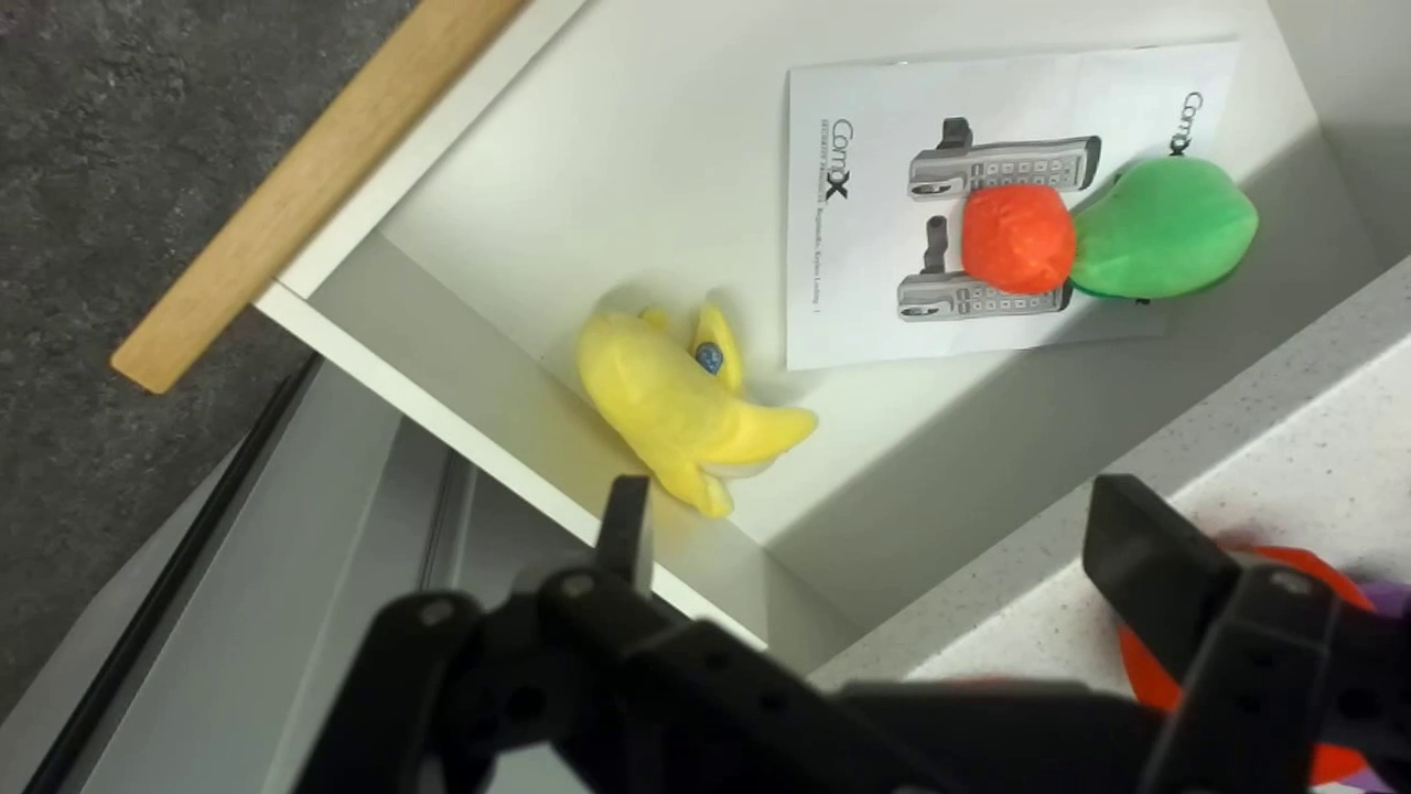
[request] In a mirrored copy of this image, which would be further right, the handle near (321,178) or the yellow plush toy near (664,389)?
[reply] the handle
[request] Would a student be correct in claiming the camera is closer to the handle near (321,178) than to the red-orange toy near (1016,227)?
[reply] yes
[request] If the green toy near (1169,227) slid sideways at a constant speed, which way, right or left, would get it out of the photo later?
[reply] left
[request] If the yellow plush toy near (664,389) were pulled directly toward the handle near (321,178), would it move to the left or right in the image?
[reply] left
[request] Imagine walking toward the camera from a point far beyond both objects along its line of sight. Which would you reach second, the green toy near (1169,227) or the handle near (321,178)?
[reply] the handle
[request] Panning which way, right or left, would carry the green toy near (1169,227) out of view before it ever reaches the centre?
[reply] left
